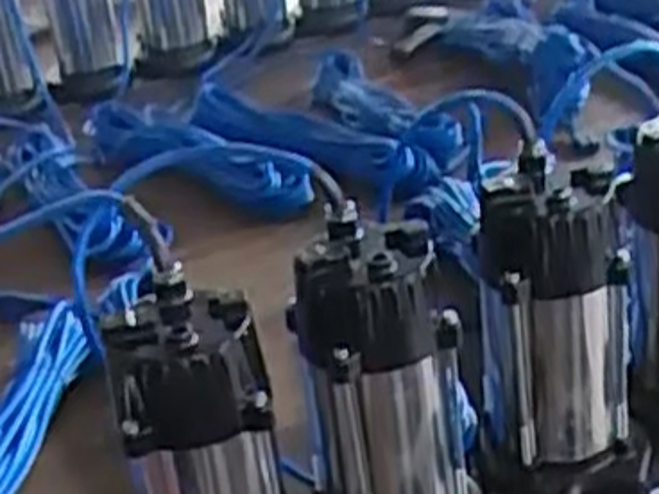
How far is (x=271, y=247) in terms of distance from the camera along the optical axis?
135.3cm

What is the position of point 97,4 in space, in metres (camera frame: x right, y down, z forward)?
(-0.347, -0.363, 1.845)

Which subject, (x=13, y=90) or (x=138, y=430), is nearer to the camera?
(x=138, y=430)

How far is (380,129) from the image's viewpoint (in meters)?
1.471

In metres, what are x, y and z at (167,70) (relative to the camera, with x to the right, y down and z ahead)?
(-0.260, -0.282, 1.972)

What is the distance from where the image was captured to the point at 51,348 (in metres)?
1.082

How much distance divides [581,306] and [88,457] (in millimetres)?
442

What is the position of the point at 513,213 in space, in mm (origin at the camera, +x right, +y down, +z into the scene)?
(124, -22, 837)

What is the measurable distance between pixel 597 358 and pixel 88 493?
0.427 m

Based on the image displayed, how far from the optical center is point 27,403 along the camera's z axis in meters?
1.044

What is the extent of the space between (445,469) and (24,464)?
37.4 cm

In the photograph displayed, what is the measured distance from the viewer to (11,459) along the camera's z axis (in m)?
1.017

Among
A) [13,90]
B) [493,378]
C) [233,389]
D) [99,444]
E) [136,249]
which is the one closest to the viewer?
[233,389]

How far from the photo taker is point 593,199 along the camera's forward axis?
820 millimetres

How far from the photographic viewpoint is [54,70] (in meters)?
1.960

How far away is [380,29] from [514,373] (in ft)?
4.314

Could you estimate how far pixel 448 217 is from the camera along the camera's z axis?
4.106 ft

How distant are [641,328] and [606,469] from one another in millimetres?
127

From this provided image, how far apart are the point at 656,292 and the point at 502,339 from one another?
0.137 meters

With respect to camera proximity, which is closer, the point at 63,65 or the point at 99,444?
the point at 99,444

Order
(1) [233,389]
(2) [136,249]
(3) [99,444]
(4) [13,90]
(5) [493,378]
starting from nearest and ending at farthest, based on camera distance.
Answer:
(1) [233,389], (5) [493,378], (3) [99,444], (2) [136,249], (4) [13,90]

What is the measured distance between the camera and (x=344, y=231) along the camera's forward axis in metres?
0.783

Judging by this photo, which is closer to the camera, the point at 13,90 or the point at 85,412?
the point at 85,412
